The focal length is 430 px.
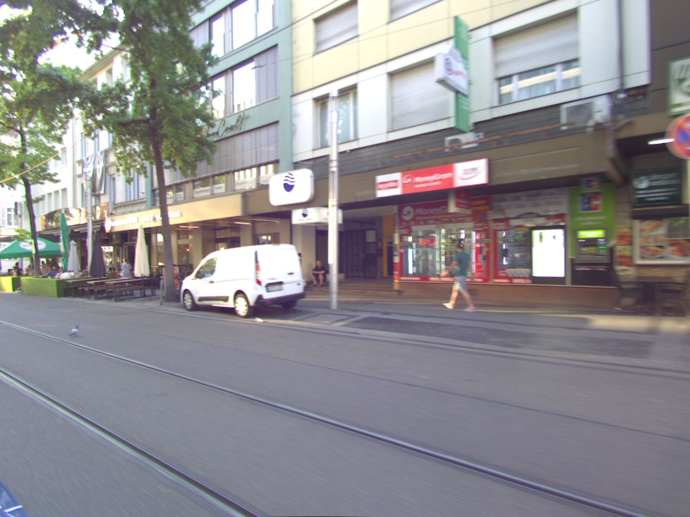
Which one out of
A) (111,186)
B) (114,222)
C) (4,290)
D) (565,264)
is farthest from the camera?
(111,186)

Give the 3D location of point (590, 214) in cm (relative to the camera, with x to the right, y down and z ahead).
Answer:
(605, -105, 1103)

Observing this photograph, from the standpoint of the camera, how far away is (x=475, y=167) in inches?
395

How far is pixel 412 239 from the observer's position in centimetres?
1487

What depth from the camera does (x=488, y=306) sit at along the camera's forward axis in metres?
11.0

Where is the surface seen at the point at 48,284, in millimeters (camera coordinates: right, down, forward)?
(-14006, 1175, 19549)

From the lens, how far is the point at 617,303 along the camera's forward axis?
10.5 meters

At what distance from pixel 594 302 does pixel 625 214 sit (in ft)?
7.03

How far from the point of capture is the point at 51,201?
34989mm

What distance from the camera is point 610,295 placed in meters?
10.7

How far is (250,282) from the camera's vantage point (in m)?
10.8

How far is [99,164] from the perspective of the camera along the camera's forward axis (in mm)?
28172

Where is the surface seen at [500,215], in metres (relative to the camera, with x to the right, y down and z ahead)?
(4.34, -1.18, 12.31)

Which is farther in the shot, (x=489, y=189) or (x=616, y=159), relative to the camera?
(x=489, y=189)

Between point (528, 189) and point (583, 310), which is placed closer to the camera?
point (583, 310)

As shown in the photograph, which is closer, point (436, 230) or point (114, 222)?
point (436, 230)

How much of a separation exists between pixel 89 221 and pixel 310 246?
1302 centimetres

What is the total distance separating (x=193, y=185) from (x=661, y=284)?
62.5 ft

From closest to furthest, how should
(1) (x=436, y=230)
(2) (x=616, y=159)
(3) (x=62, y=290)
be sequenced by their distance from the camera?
(2) (x=616, y=159) < (1) (x=436, y=230) < (3) (x=62, y=290)

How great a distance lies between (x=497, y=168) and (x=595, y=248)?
3534mm

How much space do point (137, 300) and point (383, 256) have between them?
9.74 m

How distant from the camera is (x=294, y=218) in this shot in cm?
1719

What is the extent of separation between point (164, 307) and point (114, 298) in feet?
16.7
